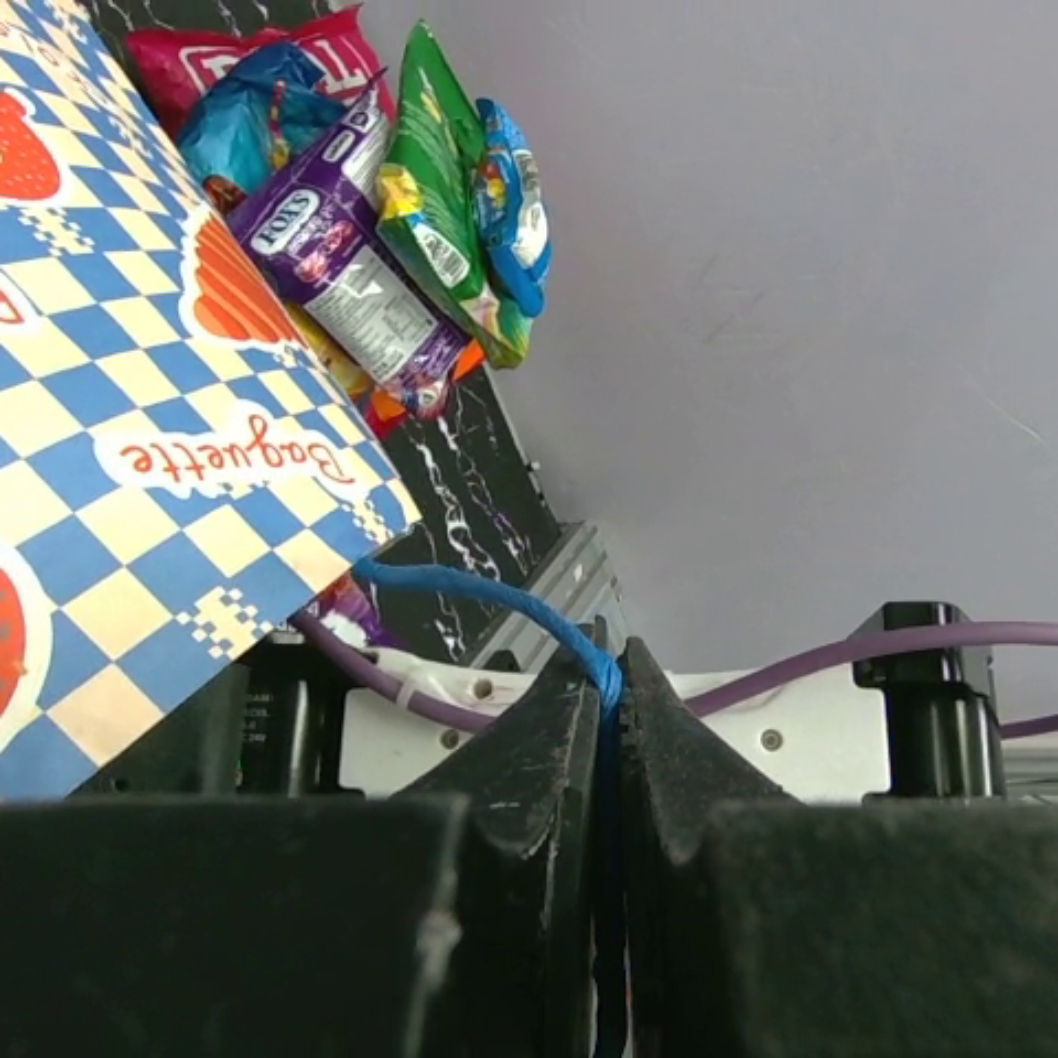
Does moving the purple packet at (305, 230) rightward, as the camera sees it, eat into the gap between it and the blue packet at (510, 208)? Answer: Yes.
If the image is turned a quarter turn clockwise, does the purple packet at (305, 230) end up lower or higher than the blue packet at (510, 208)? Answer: Higher.
